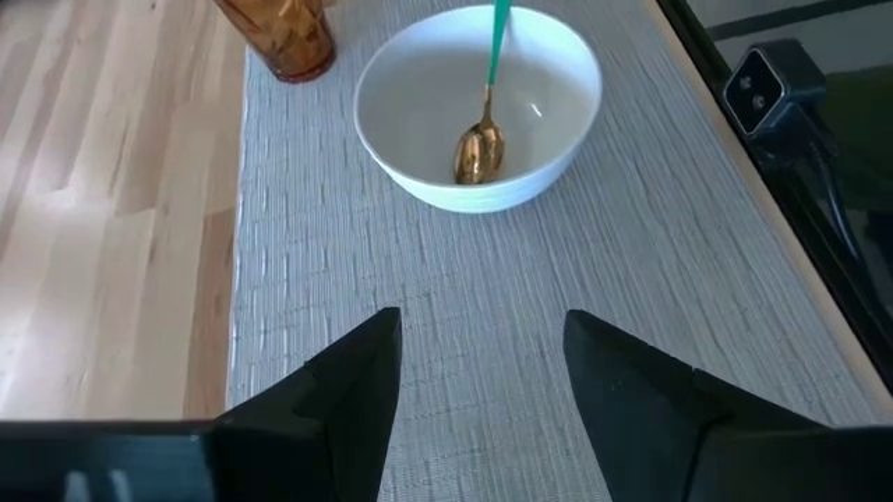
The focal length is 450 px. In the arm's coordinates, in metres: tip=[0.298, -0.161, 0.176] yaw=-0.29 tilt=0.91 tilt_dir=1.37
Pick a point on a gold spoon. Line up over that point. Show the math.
Gold spoon: at (480, 140)
Where the gripper would land: (504, 448)
Error right in the picture: about -0.002 m
Error up in the picture: about 0.193 m
Picture right, in the arm's axes = (cos(yaw), sin(yaw)) = (cos(-0.29), sin(-0.29)) = (0.958, -0.286)
Picture up, in the arm's axes = (-sin(yaw), cos(yaw)) = (0.286, 0.958)
Move = error right * picture right + error up * picture up = -0.002 * (0.958, -0.286) + 0.193 * (0.286, 0.958) = (0.053, 0.185) m
Goal = tip + move = (0.298, -0.161) + (0.053, 0.185) = (0.351, 0.024) m
Length of the move = sqrt(0.053^2 + 0.185^2) = 0.192 m
Lined up before the move (within 0.02 m)? 0.192 >= 0.02, so no
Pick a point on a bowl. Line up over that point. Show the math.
Bowl: at (479, 103)
Where the gripper would land: (504, 448)
Error right in the picture: about -0.003 m
Error up in the picture: about 0.255 m
Picture right, in the arm's axes = (cos(yaw), sin(yaw)) = (cos(-0.29), sin(-0.29)) = (0.958, -0.286)
Picture up, in the arm's axes = (-sin(yaw), cos(yaw)) = (0.286, 0.958)
Move = error right * picture right + error up * picture up = -0.003 * (0.958, -0.286) + 0.255 * (0.286, 0.958) = (0.070, 0.245) m
Goal = tip + move = (0.298, -0.161) + (0.070, 0.245) = (0.368, 0.084) m
Length of the move = sqrt(0.070^2 + 0.245^2) = 0.255 m
Lined up before the move (within 0.02 m)? 0.255 >= 0.02, so no
